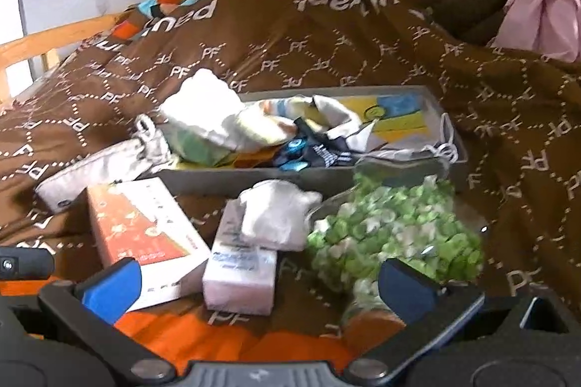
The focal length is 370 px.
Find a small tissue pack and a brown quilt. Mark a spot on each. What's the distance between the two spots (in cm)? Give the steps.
Small tissue pack: at (240, 272), depth ≈ 26.6 cm
Brown quilt: at (559, 141), depth ≈ 29.7 cm
Difference in the image plane ≈ 34.8 cm
Depth difference = 29.7 - 26.6 = 3.1 cm
Distance = sqrt(difference in the image plane^2 + depth difference^2) = sqrt(34.8^2 + 3.1^2) = 34.9 cm
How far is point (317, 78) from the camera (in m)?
0.63
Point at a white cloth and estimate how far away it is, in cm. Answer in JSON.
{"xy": [276, 206], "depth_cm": 32.1}
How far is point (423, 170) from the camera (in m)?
0.30
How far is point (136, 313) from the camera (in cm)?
26.0
